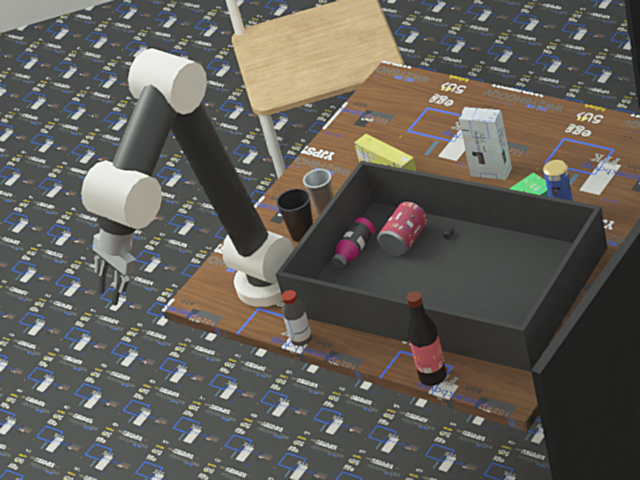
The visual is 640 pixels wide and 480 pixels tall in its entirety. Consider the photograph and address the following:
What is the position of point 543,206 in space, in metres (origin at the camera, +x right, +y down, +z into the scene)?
(0.490, -0.073, 4.557)

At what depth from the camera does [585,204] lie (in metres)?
4.498

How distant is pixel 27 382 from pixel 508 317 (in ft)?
5.983

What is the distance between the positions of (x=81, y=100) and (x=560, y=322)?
2762mm

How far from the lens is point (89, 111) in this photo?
6712mm

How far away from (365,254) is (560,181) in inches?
18.57

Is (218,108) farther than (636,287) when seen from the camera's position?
Yes

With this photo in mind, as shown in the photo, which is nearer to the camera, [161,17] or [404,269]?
[404,269]

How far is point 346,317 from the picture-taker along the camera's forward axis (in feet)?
14.803

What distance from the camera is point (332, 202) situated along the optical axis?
184.28 inches

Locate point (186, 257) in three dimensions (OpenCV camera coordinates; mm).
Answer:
(-389, 51, 6058)

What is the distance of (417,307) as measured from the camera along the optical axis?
422.5 centimetres

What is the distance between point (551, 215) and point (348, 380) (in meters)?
1.146

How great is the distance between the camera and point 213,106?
259.57 inches

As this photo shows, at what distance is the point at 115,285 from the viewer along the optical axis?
422.1cm

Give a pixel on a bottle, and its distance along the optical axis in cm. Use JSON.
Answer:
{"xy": [425, 343], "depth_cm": 426.9}

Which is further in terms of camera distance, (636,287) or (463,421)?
(463,421)

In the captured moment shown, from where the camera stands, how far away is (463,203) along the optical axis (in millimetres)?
4681
